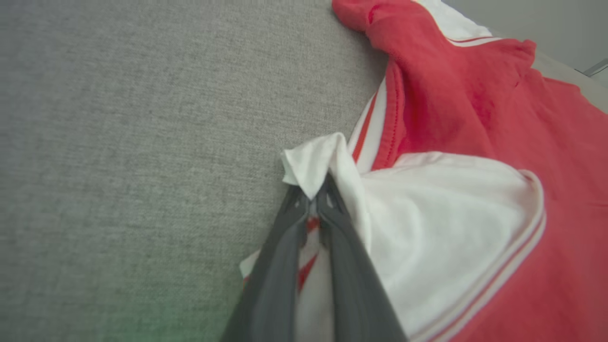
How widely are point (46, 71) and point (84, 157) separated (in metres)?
0.046

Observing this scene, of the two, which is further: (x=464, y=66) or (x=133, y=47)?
(x=464, y=66)

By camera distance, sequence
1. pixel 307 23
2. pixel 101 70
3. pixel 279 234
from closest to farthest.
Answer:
pixel 279 234 → pixel 101 70 → pixel 307 23

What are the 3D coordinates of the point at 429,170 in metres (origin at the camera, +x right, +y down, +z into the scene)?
(0.057, 0.004, 0.103)

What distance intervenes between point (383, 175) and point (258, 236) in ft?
0.194

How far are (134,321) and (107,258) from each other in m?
0.022

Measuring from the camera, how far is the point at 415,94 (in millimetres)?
118

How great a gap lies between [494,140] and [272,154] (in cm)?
14.3

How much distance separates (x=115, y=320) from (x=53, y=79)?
0.323 ft

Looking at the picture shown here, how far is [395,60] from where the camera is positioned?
0.122m

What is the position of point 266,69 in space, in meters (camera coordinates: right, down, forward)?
(-0.019, -0.050, 0.124)

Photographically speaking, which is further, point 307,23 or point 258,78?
point 307,23

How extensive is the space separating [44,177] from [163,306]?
0.062 m

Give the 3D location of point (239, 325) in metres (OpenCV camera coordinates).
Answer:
(-0.014, 0.036, 0.050)

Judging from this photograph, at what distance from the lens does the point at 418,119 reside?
0.119 meters

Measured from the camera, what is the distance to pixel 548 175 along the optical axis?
0.498 feet

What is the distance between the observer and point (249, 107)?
0.111 m

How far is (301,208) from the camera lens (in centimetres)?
8.0

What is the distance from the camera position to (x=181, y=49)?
11.5 cm

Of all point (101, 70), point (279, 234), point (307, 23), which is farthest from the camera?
point (307, 23)

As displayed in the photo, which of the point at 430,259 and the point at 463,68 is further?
the point at 463,68

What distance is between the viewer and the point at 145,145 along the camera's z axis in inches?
3.58

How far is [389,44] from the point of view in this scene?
0.413ft
